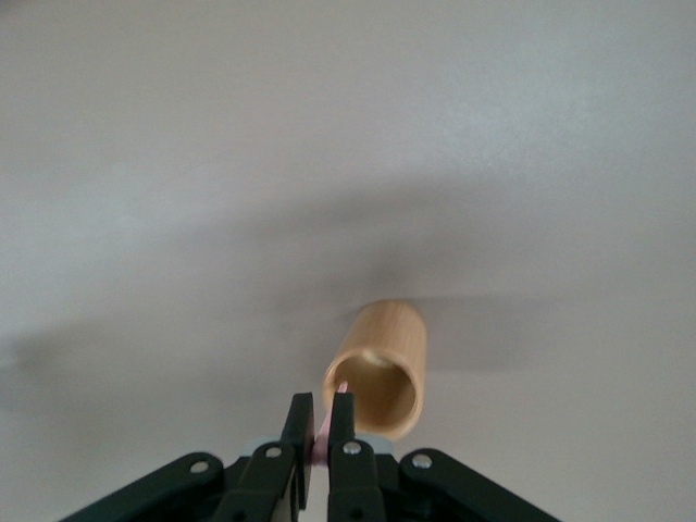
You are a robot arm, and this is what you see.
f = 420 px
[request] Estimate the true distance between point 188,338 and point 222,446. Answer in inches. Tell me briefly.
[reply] Straight-line distance, point 188,338 to point 222,446: 5.9in.
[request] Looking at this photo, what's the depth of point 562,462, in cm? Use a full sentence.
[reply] Point 562,462 has a depth from the camera of 45.8cm.
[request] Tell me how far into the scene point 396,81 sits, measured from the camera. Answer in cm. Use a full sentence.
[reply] Seen from the camera, point 396,81 lies at a depth of 39.9cm.
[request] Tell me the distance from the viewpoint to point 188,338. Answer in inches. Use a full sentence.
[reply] The camera is separated from point 188,338 by 20.1in.
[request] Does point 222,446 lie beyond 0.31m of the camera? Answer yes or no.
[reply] Yes.
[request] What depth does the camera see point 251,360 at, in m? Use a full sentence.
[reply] The depth of point 251,360 is 0.502m.
